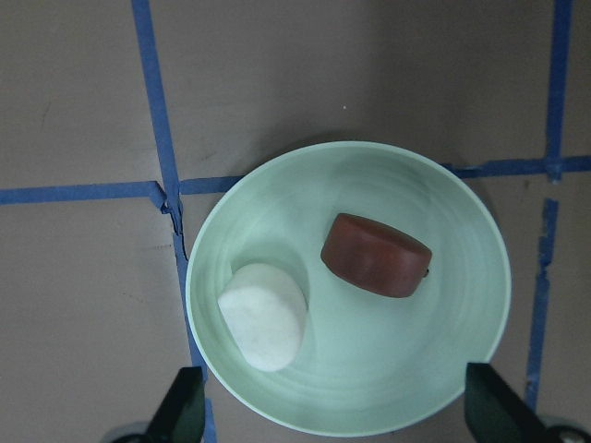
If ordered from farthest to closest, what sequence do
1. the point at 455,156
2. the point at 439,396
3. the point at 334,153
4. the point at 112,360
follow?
the point at 112,360, the point at 439,396, the point at 455,156, the point at 334,153

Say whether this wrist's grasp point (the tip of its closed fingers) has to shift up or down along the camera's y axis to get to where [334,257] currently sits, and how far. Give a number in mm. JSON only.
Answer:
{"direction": "up", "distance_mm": 37}

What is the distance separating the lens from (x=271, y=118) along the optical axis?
25.8cm

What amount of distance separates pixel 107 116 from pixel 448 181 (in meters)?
0.205

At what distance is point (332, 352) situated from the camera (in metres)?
0.298

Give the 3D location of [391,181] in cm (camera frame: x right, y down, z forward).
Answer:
(5.7, -2.5, 25.9)

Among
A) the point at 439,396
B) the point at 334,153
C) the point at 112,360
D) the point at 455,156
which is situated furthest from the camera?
the point at 112,360

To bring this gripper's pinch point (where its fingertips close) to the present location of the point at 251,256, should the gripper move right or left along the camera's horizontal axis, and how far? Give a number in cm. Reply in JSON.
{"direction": "left", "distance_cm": 4.3}

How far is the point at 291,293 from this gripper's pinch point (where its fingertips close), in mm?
106

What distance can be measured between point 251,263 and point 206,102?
0.342 ft

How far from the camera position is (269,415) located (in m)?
0.286

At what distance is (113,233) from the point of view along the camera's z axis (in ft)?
0.921

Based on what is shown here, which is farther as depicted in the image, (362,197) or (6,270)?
(6,270)

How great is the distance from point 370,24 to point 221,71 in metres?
0.090

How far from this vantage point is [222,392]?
31.5 centimetres

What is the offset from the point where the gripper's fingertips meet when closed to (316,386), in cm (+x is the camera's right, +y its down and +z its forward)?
(0.0, 5.8, 14.2)

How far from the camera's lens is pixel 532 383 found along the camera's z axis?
30.8cm

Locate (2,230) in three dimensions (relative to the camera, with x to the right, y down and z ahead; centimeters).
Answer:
(-19.5, 0.5, 28.1)

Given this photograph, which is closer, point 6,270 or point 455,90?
point 455,90

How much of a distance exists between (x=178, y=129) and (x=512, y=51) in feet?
0.660

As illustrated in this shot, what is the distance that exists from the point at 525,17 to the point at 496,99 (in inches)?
1.82

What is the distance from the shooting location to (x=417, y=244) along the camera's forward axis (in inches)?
9.94

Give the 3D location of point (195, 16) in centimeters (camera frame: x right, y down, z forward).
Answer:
(-5.8, -11.8, 24.3)

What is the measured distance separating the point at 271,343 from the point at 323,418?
83mm

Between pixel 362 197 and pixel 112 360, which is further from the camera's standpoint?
pixel 112 360

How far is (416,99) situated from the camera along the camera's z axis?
25.4cm

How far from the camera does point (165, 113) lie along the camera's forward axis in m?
0.258
